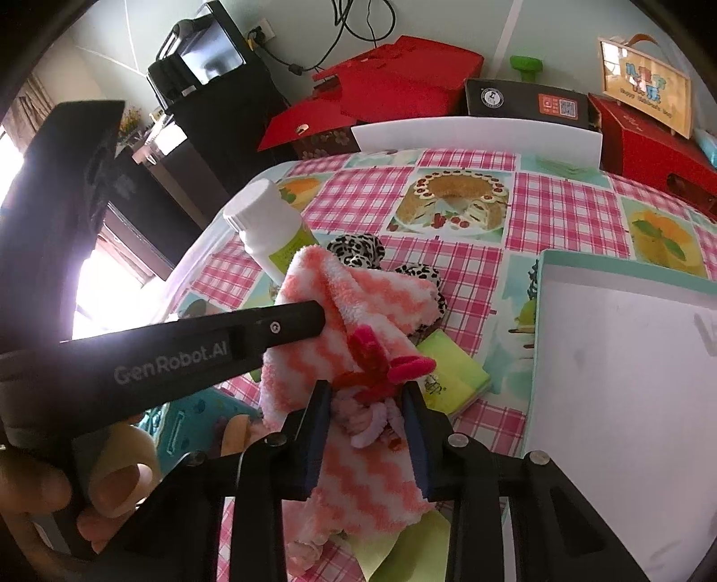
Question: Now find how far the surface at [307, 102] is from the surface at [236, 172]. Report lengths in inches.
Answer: 10.1 inches.

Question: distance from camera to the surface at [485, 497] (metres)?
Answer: 0.052 metres.

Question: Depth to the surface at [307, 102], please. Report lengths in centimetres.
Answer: 51.1 centimetres.

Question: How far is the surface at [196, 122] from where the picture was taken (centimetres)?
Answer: 45.3 centimetres.

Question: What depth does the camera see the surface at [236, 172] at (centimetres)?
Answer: 60.0 centimetres.

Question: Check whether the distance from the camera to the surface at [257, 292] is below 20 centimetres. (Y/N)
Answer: N.

